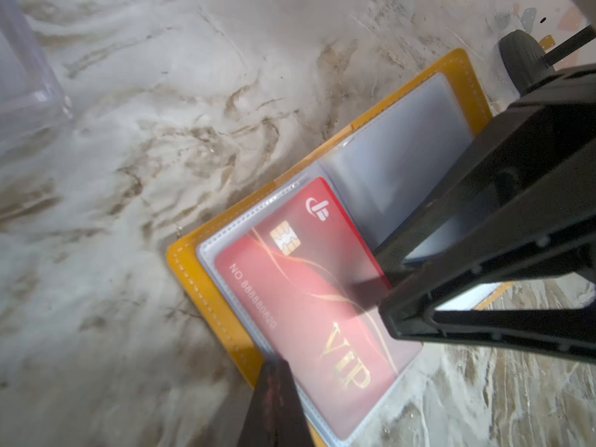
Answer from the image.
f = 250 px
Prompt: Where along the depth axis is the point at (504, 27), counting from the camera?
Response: 40.9 cm

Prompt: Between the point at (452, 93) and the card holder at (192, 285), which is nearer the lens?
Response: The card holder at (192, 285)

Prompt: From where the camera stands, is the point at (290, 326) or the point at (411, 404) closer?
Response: The point at (290, 326)

